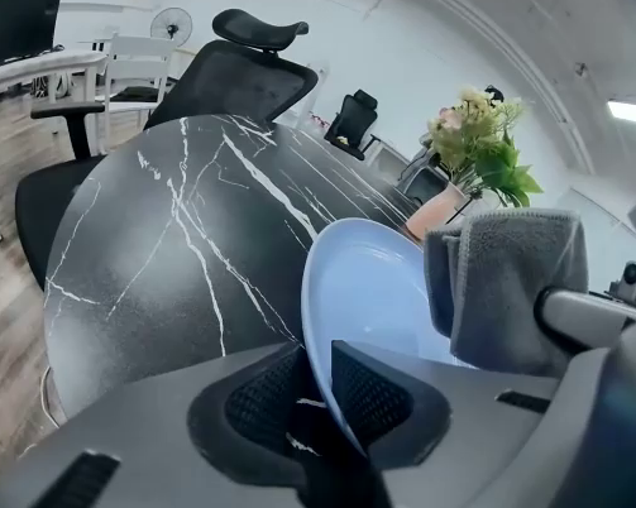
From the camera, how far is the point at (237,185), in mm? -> Somewhere near 195 millimeters.
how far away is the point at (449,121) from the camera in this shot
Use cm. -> Roughly 28.0 centimeters.
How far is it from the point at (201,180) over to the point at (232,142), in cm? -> Around 13.0 centimeters.
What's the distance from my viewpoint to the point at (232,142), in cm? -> I'd estimate 25.4 centimeters.
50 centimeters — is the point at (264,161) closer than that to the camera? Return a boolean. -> True
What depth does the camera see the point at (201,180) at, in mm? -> Somewhere near 171 millimeters.
